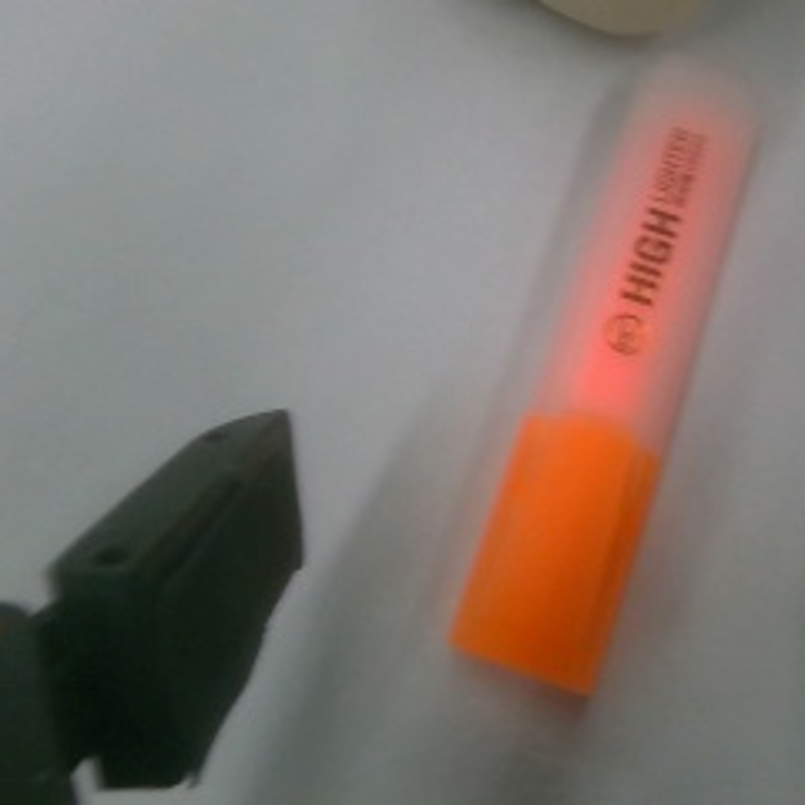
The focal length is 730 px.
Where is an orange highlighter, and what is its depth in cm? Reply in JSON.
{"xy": [534, 618], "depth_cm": 11.4}
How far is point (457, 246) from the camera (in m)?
0.14
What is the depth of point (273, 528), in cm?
8.6
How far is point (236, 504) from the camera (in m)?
0.08
